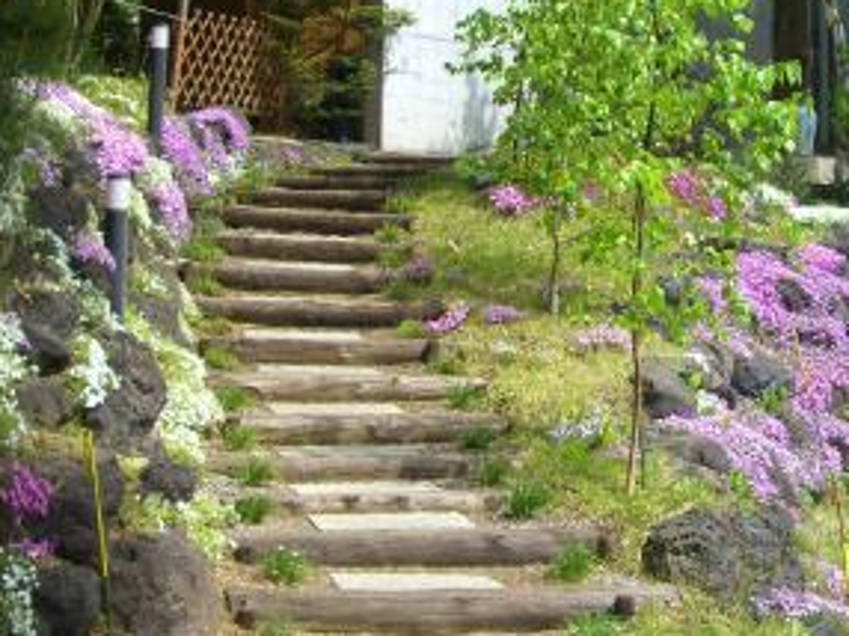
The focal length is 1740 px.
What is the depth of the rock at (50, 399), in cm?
732.4
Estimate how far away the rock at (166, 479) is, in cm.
771.9
